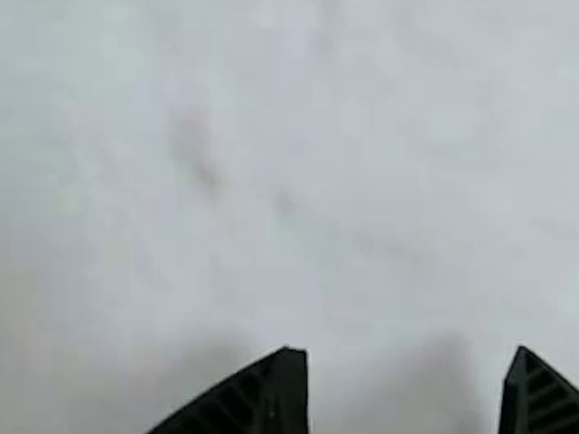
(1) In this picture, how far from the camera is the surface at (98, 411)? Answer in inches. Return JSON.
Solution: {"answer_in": 5.9}
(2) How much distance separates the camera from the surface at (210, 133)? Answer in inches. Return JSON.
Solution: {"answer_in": 6.0}
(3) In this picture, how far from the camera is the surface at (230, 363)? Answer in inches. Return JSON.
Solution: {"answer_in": 5.7}
